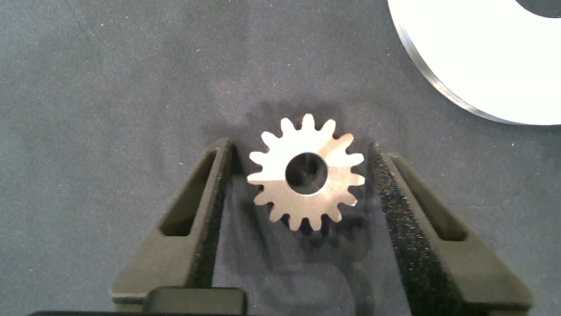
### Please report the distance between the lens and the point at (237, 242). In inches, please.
5.1

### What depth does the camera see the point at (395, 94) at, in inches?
5.1

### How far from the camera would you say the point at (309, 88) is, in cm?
12.6

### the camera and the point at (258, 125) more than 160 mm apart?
No.

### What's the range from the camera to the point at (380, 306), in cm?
13.7

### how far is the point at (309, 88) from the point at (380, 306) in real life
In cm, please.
10.6

